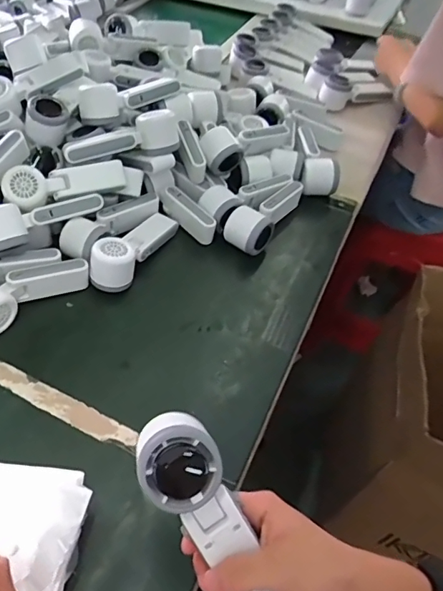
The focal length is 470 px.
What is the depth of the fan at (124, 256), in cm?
66.4
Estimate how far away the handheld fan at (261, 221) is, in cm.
72.5
